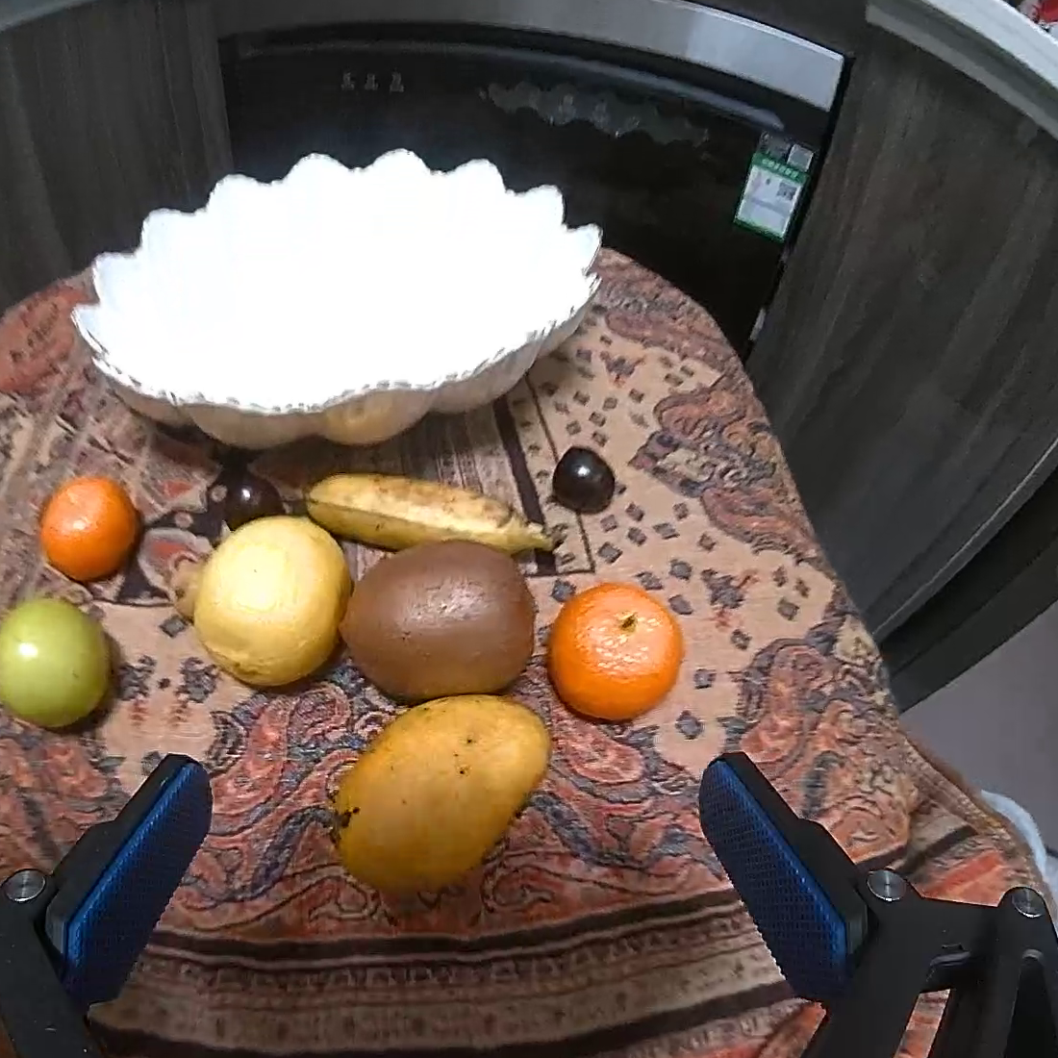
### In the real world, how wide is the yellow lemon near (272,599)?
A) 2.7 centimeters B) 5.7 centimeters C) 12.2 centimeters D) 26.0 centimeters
B

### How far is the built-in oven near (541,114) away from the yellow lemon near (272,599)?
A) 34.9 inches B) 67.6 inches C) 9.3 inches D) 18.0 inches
D

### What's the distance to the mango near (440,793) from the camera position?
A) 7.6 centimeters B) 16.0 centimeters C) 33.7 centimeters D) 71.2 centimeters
B

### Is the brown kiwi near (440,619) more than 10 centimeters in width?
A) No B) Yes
A

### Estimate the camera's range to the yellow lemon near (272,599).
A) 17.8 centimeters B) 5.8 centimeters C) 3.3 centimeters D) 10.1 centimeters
A

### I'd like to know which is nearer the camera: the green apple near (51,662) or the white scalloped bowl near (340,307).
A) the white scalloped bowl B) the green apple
B

